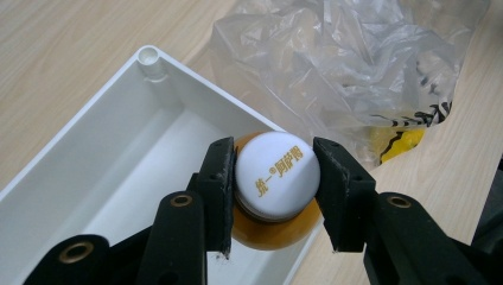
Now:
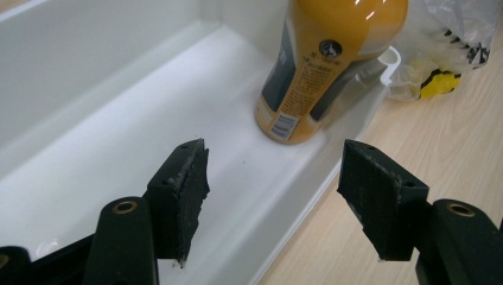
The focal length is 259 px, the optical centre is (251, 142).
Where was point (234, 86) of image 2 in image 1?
hidden
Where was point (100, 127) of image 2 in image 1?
hidden
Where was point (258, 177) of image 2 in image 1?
[233, 265]
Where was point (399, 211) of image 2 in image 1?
on the gripper
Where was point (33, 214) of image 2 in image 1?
out of view
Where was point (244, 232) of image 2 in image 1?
out of view
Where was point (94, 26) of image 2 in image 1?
[64, 171]
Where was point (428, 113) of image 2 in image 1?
[395, 166]
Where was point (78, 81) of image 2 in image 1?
[64, 207]
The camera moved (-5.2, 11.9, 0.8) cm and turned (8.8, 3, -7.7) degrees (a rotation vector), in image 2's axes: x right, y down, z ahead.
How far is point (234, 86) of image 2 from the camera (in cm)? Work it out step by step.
In image 1: hidden, so can't triangulate
Depth by eye ≈ 24.5 cm
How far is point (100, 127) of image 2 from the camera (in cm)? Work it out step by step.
In image 1: hidden, so can't triangulate
Depth by eye ≈ 21.1 cm
